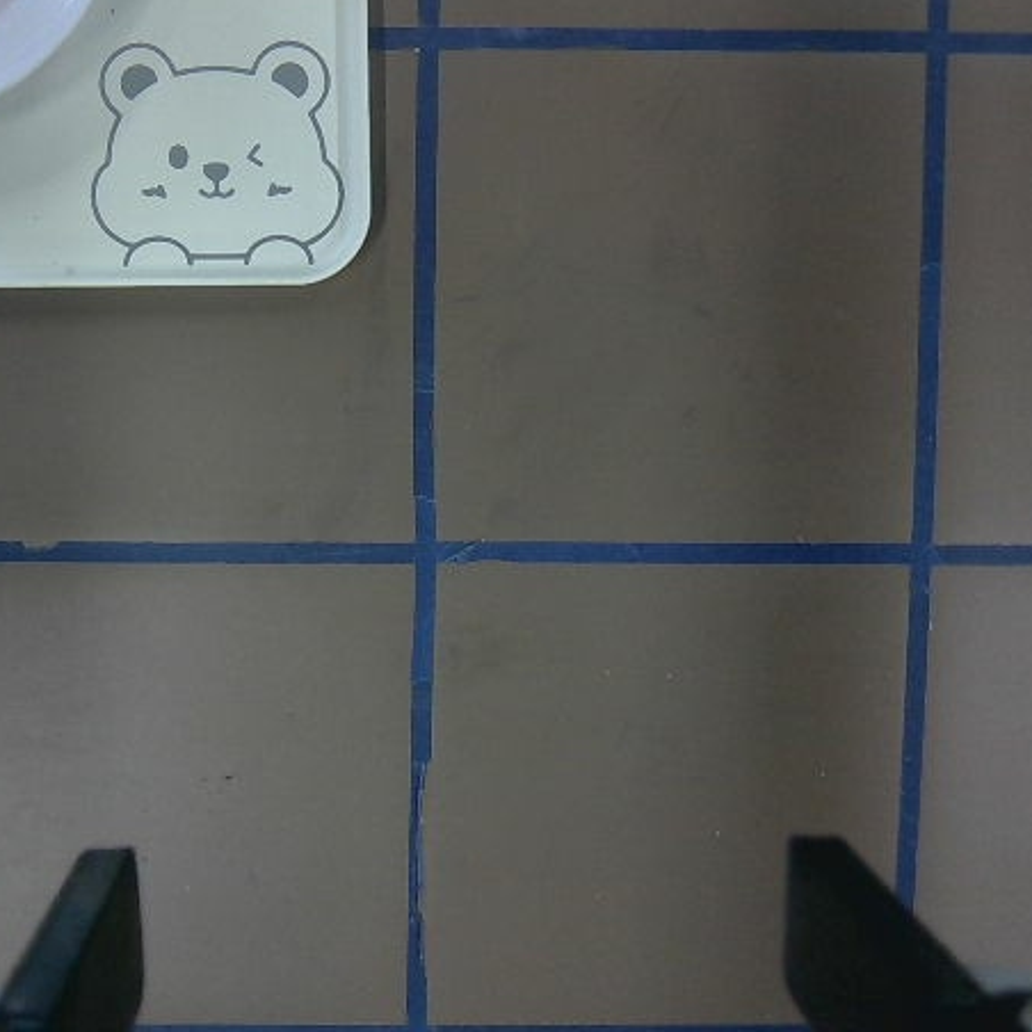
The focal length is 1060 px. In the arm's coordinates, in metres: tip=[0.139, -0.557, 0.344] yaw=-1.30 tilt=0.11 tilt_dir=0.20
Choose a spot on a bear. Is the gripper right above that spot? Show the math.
Bear: pixel (213, 154)
Spot straight below the gripper: (400, 602)
Gap right in the image ≈ -0.083 m
Gap up in the image ≈ 0.211 m
Image right, in the arm's axes = (cos(yaw), sin(yaw)) = (cos(-1.30), sin(-1.30)) = (0.267, -0.964)
Image up, in the arm's axes = (-sin(yaw), cos(yaw)) = (0.964, 0.267)
Move = gap right × image right + gap up × image up = -0.083 × (0.267, -0.964) + 0.211 × (0.964, 0.267) = (0.181, 0.136) m
Goal = tip + move = (0.139, -0.557) + (0.181, 0.136) = (0.320, -0.421) m
Length of the move = √(0.181² + 0.136²) = 0.226 m
Lined up (within 0.02 m)? 0.226 ≥ 0.02, so no
